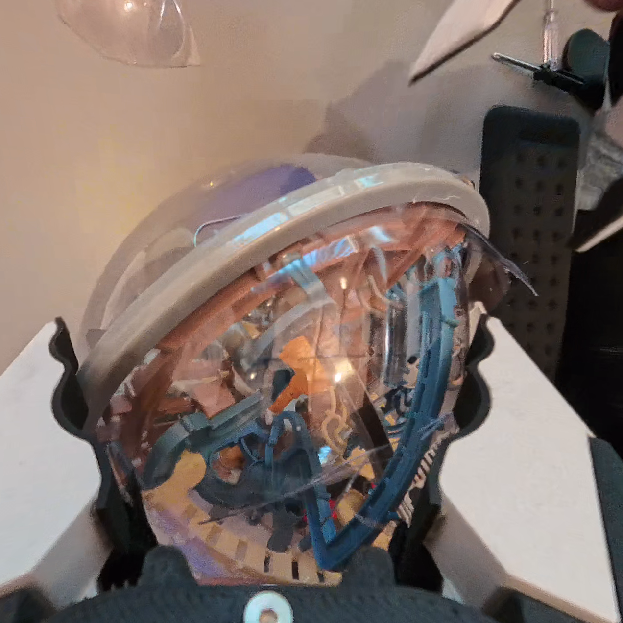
Q: From this vantage point, how far off is the spot at pixel (137,410)? Reply in plain English.
A: Roughly 4.0 inches.
Q: From this vantage point, how far off is the spot at pixel (262,546)? Reply in plain English.
A: Roughly 4.6 inches.
Q: From this vantage point, how far off is the spot at pixel (551,295)? Reply in plain English.
A: Roughly 16.0 inches.
Q: From this vantage point, how far off is the spot at pixel (481,42)? Reply in plain English.
A: Roughly 15.1 inches.
Q: From this vantage point, how far off is the spot at pixel (393,437)? Reply in plain English.
A: Roughly 5.6 inches.
Q: From this vantage point, how far off is the spot at pixel (107,368)? Reply in plain English.
A: Roughly 3.8 inches.
